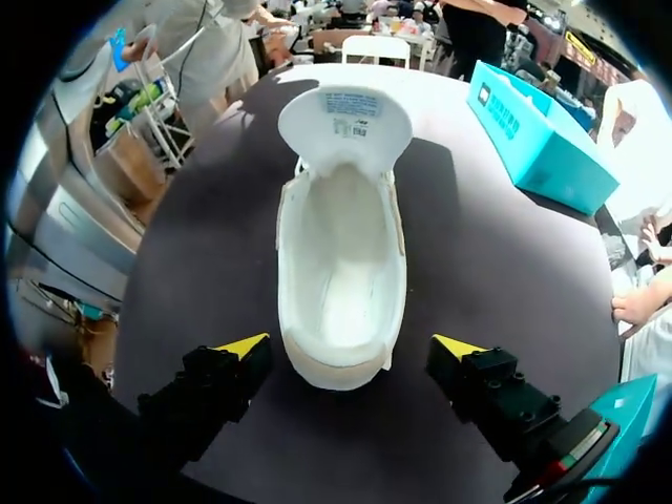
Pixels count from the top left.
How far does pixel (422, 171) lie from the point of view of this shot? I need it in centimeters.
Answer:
Approx. 30.1 cm
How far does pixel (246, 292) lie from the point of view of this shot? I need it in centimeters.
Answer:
Approx. 22.3 cm
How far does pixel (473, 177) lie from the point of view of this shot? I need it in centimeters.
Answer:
Approx. 30.1 cm
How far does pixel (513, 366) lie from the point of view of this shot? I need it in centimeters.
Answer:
Approx. 6.2 cm
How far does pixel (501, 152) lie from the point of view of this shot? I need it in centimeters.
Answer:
Approx. 32.8 cm
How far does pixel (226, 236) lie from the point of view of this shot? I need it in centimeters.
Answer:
Approx. 25.3 cm
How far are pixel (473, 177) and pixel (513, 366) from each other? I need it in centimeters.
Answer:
Approx. 32.4 cm
